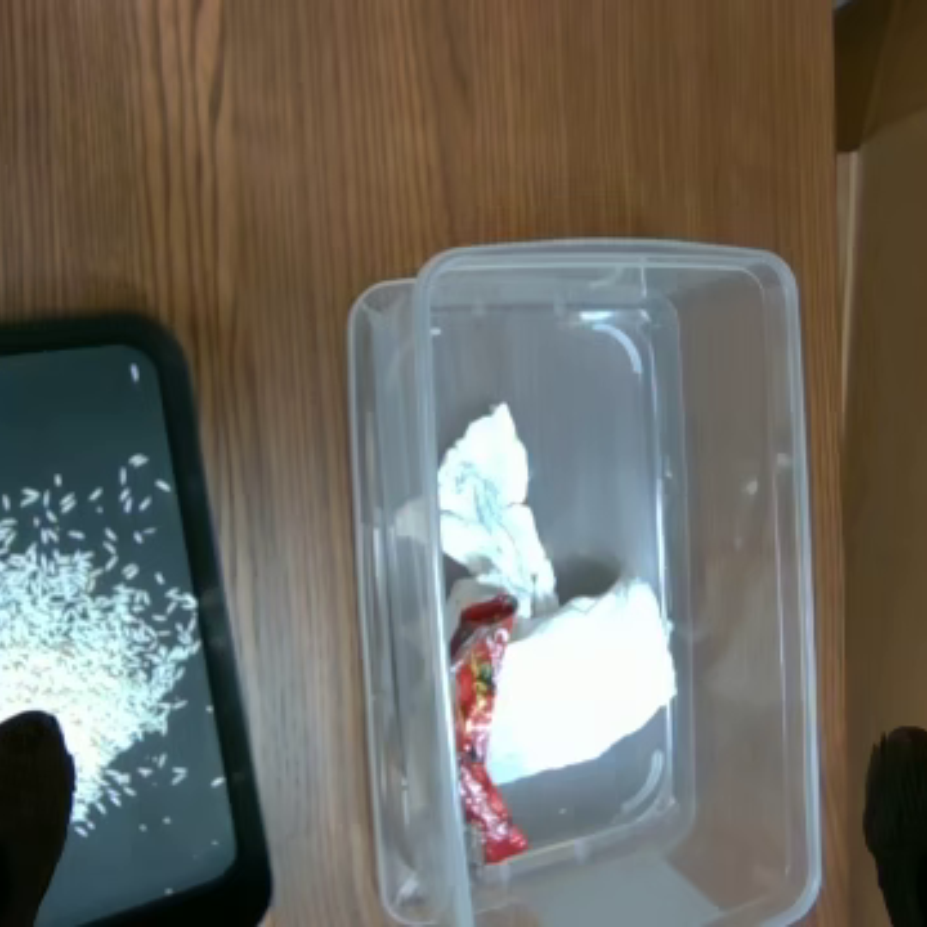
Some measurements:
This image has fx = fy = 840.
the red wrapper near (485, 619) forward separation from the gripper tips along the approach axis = 24.0 centimeters
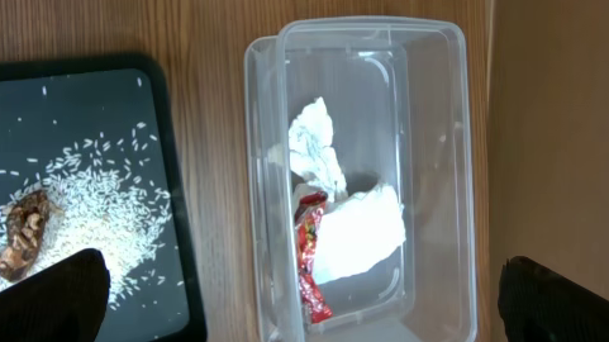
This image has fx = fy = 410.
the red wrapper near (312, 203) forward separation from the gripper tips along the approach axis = 24.1 centimeters
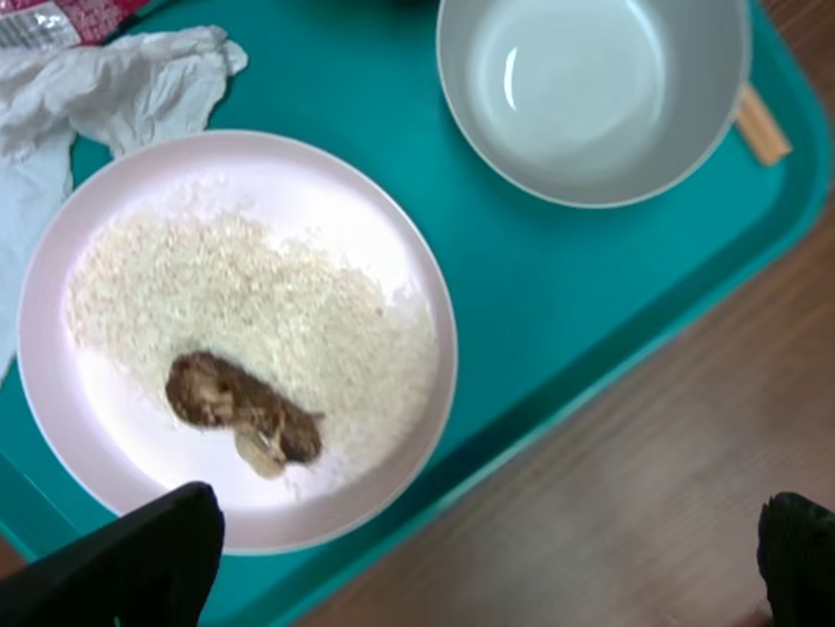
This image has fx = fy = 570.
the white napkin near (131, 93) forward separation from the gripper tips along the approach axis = 17.5 centimeters
